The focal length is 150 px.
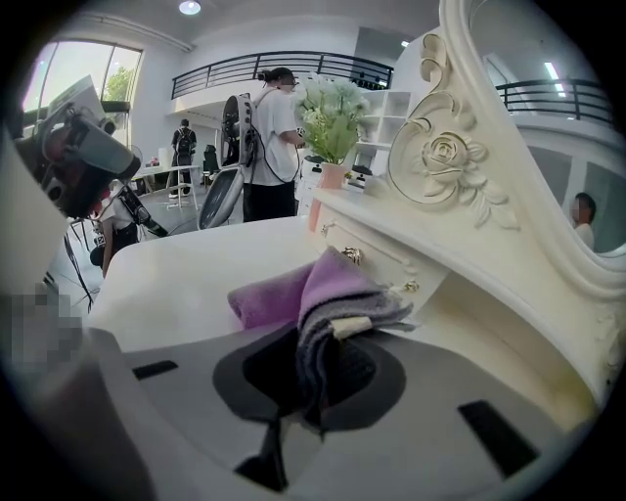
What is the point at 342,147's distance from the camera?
0.212 m

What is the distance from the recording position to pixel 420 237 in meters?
0.107

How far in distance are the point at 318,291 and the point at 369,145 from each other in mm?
1910

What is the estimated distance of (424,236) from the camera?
0.112 m

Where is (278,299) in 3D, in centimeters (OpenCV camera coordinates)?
(-2.7, 4.4, 11.6)

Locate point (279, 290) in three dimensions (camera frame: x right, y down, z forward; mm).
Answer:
(-26, 36, 117)

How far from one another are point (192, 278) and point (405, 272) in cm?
22.4

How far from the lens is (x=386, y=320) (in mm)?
71

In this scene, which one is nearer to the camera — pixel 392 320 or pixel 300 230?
pixel 392 320

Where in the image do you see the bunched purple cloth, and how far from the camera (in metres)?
(311, 287), 0.104 metres

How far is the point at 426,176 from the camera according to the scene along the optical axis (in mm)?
169

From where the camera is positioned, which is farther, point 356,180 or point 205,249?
point 356,180

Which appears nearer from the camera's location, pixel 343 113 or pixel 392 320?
pixel 392 320

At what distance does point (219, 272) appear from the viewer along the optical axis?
15.5 centimetres

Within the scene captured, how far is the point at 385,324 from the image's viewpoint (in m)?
0.071

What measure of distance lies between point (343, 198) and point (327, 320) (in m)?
0.143

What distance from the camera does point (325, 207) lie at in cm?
19.5

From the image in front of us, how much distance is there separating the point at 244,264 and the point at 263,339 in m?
0.123
